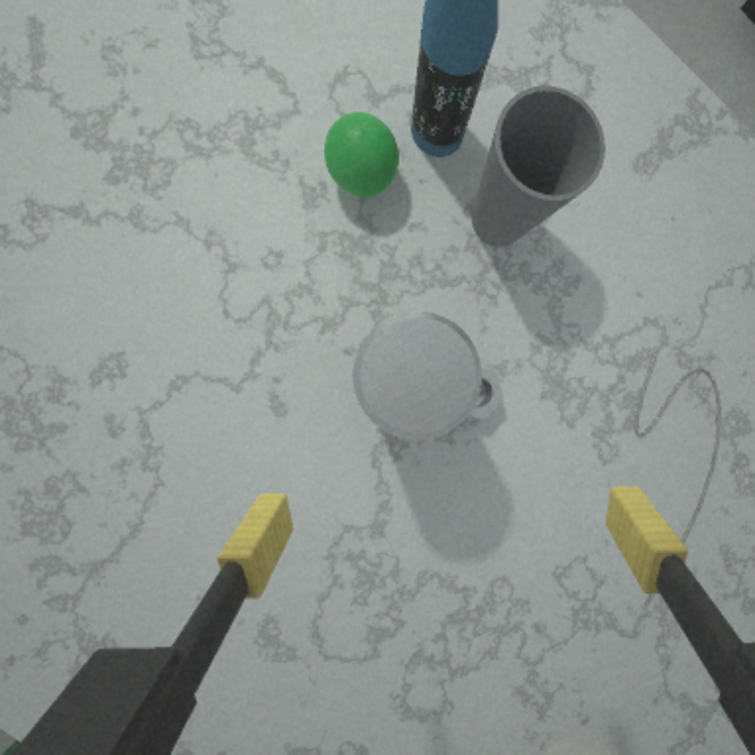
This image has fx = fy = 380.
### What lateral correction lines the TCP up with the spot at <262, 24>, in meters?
Left by 0.144 m

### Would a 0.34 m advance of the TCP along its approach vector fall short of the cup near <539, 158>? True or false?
False

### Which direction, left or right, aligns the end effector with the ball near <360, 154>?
Left

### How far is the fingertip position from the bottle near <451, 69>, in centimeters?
25.4 cm

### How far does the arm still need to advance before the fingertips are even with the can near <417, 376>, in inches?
3.4 in

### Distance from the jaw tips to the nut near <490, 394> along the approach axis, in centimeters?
19.0 cm

